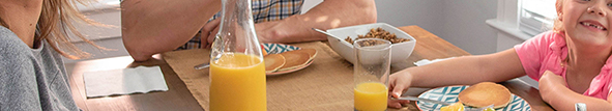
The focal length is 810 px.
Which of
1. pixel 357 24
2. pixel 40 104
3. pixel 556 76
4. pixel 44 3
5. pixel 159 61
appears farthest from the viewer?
pixel 357 24

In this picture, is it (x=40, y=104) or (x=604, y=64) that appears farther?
(x=604, y=64)

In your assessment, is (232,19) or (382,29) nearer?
(232,19)

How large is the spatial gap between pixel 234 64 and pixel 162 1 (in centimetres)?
66

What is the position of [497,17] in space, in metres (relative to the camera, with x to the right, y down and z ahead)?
(0.75, -0.15, 3.10)

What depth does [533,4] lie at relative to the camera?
9.45 feet

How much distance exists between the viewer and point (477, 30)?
3.30 meters

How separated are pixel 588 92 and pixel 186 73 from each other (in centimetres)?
78

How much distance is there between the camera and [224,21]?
122 cm

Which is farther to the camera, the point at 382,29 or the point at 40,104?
the point at 382,29

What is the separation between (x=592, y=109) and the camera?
1326 millimetres

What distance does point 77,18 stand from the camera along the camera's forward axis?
1.32 metres

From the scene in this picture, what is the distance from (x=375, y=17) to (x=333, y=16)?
156mm

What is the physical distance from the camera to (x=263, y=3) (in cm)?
220

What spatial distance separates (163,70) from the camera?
5.48ft

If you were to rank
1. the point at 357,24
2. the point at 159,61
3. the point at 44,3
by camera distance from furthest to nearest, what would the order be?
the point at 357,24, the point at 159,61, the point at 44,3

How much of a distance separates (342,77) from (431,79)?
0.17 metres

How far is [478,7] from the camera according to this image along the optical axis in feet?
10.7

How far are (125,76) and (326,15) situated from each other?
0.57 m

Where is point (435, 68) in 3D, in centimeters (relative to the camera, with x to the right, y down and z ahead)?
(25, 3, 154)

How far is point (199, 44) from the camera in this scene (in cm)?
214

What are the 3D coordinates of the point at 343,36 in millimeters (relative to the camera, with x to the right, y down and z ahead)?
(85, -42, 1804)

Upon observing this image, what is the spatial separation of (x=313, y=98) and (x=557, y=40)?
1.82 feet
